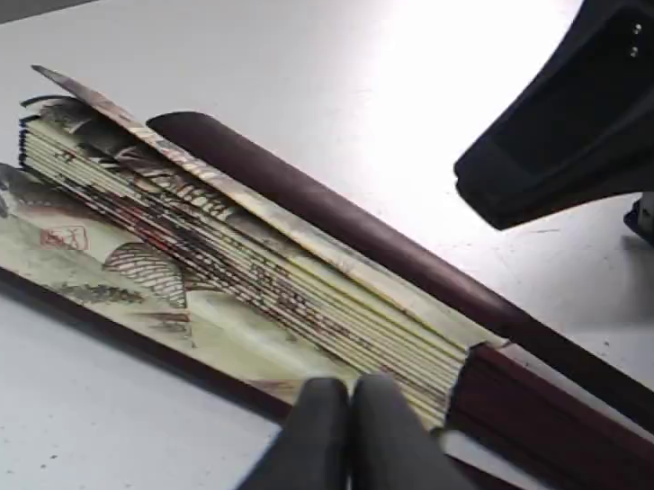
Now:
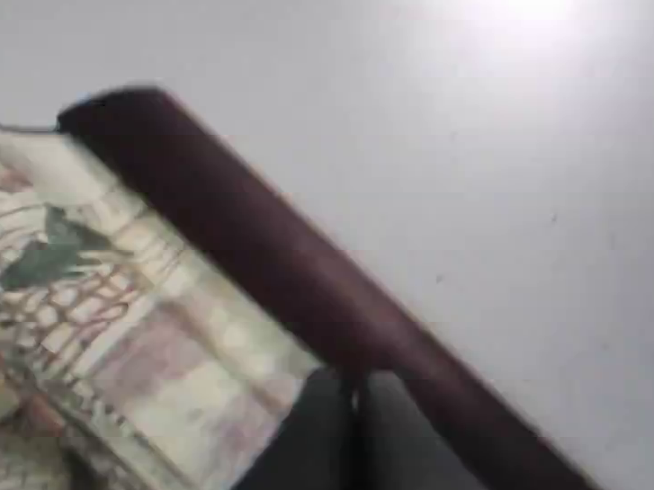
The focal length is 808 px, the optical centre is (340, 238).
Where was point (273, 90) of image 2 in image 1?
[281, 135]
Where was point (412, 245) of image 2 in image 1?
[370, 211]
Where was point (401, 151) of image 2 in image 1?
[364, 169]
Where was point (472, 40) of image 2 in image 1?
[410, 121]
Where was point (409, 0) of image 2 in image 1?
[369, 98]
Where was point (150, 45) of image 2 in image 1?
[197, 106]
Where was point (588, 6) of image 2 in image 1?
[485, 111]
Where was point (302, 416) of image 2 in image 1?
on the gripper
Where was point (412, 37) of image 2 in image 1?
[371, 116]
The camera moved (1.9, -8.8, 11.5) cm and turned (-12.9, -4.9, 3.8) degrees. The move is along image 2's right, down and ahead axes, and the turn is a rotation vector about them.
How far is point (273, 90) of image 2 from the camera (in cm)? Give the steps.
In image 1: (281, 135)
Lens distortion: small
With the camera's turn undone = (281, 135) rotated by (12.9, 4.9, -3.8) degrees = (336, -56)
Disparity in y = -56 - 90 = -146 px
Pixels from centre = -56 - 238 = -294 px
Depth = (focal length · move down - pixels from centre · move ahead) / disparity = (808 · (-8.8) - (-294) · 11.5) / (-146) = (-7110.4 - (-3381)) / (-146) = -3729.4 / (-146) = 25.5 cm
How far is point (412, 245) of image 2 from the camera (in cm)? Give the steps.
In image 1: (370, 211)
Lens distortion: small
With the camera's turn undone = (370, 211) rotated by (12.9, 4.9, -3.8) degrees = (434, 19)
Disparity in y = 19 - 245 = -226 px
Pixels from centre = 19 - 238 = -219 px
Depth = (focal length · move down - pixels from centre · move ahead) / disparity = (808 · (-8.8) - (-219) · 11.5) / (-226) = (-7110.4 - (-2518.5)) / (-226) = -4591.9 / (-226) = 20.3 cm
